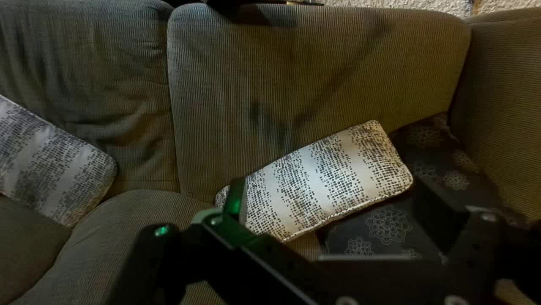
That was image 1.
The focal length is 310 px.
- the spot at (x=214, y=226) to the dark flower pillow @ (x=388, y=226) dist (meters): 0.708
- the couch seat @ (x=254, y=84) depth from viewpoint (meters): 0.862
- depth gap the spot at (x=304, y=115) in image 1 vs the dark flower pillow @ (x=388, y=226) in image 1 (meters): 0.145
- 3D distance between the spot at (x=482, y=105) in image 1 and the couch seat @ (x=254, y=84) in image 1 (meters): 0.592
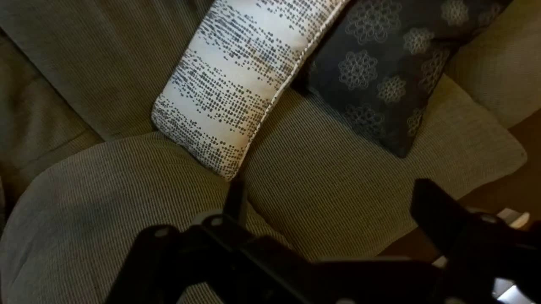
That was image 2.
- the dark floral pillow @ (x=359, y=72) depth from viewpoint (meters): 0.600
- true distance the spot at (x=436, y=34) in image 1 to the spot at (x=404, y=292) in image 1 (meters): 0.865
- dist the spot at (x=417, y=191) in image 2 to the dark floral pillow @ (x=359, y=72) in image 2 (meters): 0.488
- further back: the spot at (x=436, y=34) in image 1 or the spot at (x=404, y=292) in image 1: spot at (x=436, y=34) in image 1
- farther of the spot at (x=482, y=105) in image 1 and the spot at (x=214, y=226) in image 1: spot at (x=482, y=105) in image 1
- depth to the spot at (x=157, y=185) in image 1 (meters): 1.005
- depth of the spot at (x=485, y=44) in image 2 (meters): 0.667
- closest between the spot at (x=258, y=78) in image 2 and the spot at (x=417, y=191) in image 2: spot at (x=417, y=191) in image 2
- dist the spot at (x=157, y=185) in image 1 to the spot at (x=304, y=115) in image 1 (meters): 0.526
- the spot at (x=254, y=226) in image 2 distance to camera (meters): 0.574
